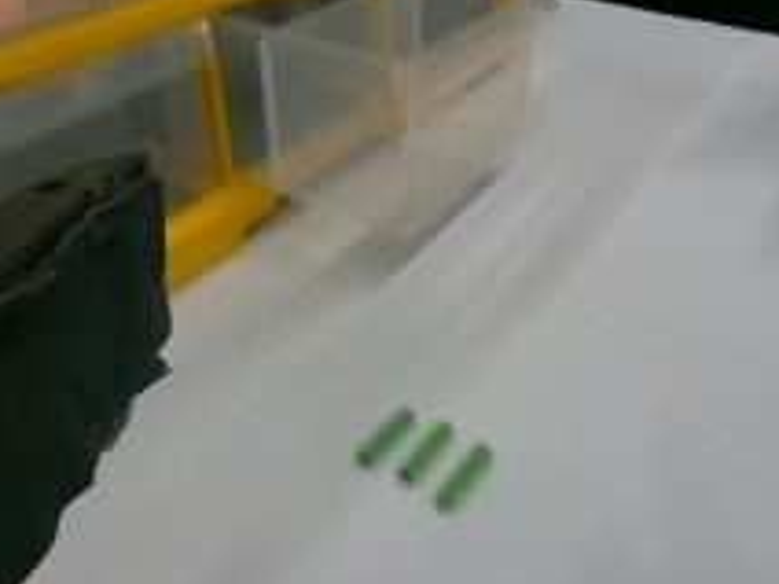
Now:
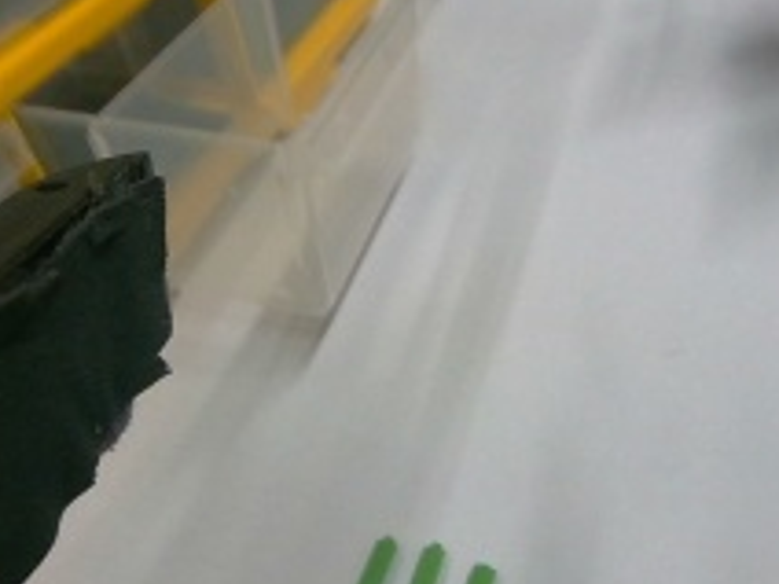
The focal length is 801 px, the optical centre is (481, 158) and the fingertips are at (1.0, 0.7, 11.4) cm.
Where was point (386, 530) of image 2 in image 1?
[408, 403]
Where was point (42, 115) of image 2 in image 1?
[229, 23]
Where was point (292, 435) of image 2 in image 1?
[353, 328]
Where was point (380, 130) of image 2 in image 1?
[489, 111]
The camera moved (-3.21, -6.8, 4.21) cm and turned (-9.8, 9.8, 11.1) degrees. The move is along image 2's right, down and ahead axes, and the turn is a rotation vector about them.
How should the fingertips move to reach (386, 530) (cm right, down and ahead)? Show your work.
Same point in image 1: (408, 403)
Lens distortion: small
Without the rotation = (408, 403) rotated by (9.8, -9.8, -11.1) degrees = (308, 286)
Disparity in y = 286 - 530 = -244 px
Pixels from centre = 286 - 158 = 128 px
Depth = (focal length × move down - pixels from centre × move ahead) / disparity = (801 × (-6.8) - 128 × 4.21) / (-244) = (-5446.8 - 538.88) / (-244) = -5985.68 / (-244) = 24.5 cm
Right of the camera = (x - centre x) × depth / focal length = (386 - 481) × 24.5 / 801 = -2.9 cm
Down from the camera = (y - centre y) × depth / focal length = (530 - 158) × 24.5 / 801 = 11.4 cm
Offset = (right, down, depth) - fingertips = (-2.9, 11.4, 24.5) - (1.0, 0.7, 11.4) = (-3.9, 10.7, 13.1) cm
Between the fingers? no
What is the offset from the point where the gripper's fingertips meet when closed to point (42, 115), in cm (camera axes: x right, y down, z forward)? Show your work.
Same point in image 1: (229, 23)
Lens distortion: small
Without the rotation = (229, 23) rotated by (9.8, -9.8, -11.1) degrees = (15, -67)
Disparity in y = -67 - 115 = -182 px
Pixels from centre = -67 - 158 = -225 px
Depth = (focal length × move down - pixels from centre × move ahead) / disparity = (801 × (-6.8) - (-225) × 4.21) / (-182) = (-5446.8 - (-947.25)) / (-182) = -4499.55 / (-182) = 24.7 cm
Right of the camera ≈ -13.7 cm
Down from the camera ≈ -1.3 cm
Offset = (right, down, depth) - fingertips = (-13.7, -1.3, 24.7) - (1.0, 0.7, 11.4) = (-14.7, -2.0, 13.3) cm
Between the fingers? no
